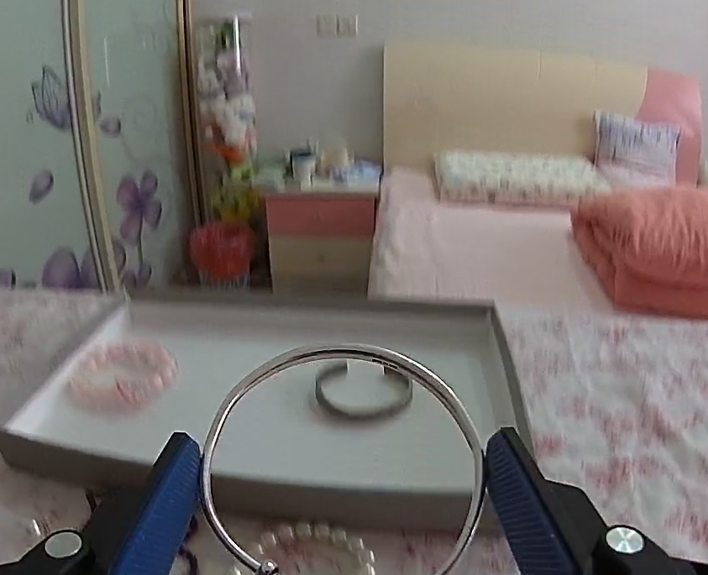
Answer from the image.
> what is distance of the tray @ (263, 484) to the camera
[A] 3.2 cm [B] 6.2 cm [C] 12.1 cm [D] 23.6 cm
[D]
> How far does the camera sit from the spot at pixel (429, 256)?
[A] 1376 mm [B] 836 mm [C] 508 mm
[A]
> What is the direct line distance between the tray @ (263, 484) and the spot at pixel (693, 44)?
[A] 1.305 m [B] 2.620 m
[B]
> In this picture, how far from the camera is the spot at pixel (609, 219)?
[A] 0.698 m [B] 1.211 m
[B]
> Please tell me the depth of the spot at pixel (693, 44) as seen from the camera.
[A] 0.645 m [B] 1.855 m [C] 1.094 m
[B]
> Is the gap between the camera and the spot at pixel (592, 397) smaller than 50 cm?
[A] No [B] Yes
[B]
